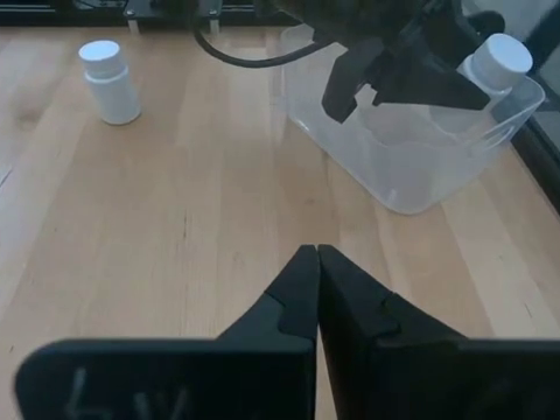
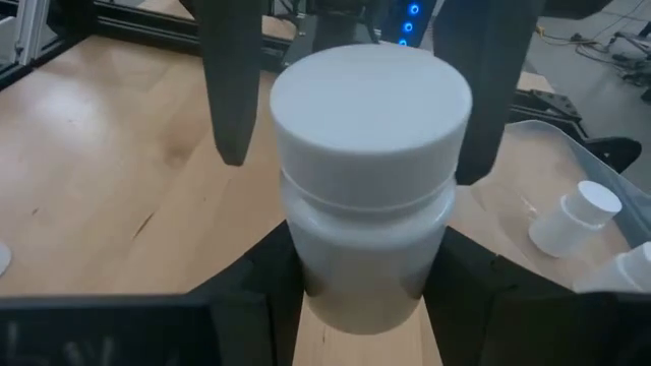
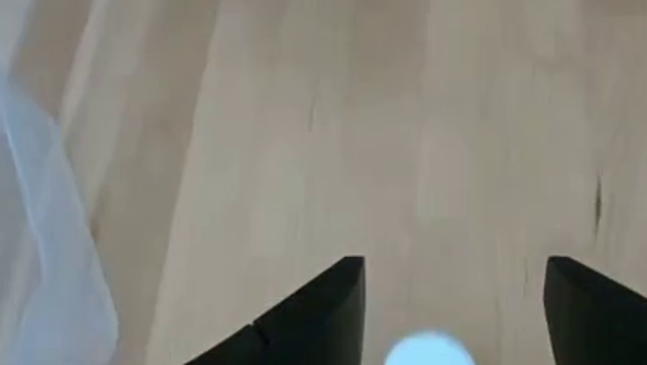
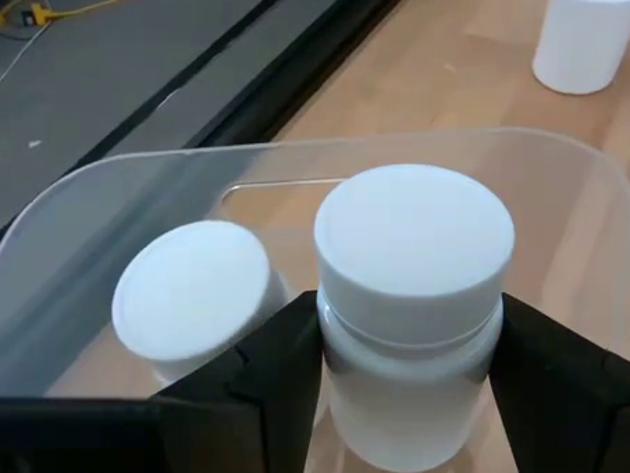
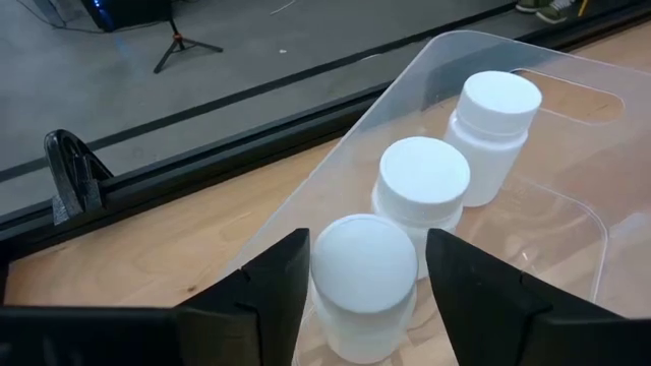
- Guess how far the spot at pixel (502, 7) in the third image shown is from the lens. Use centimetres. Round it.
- 33 cm.
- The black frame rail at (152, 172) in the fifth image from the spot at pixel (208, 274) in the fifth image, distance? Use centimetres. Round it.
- 8 cm.
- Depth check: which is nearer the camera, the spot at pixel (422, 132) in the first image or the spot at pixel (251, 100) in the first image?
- The spot at pixel (422, 132) in the first image.
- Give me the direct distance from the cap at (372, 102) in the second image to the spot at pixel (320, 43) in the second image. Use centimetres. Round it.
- 42 cm.
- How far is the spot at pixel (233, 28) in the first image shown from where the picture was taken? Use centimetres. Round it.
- 53 cm.
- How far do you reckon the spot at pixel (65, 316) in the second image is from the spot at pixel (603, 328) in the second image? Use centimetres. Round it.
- 6 cm.
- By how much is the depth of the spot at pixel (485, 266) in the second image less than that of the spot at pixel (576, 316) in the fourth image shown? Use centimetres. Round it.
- 8 cm.
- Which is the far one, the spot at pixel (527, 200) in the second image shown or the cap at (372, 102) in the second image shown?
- The spot at pixel (527, 200) in the second image shown.
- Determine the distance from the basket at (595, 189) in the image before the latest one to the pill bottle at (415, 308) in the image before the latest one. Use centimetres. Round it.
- 16 cm.
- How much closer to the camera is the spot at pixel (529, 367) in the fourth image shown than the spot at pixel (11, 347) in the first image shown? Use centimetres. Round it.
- 16 cm.
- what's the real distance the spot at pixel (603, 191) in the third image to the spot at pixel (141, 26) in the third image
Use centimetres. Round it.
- 31 cm.
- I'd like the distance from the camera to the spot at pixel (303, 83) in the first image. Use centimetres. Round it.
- 37 cm.
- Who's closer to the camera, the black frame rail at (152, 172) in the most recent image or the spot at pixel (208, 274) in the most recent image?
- The spot at pixel (208, 274) in the most recent image.
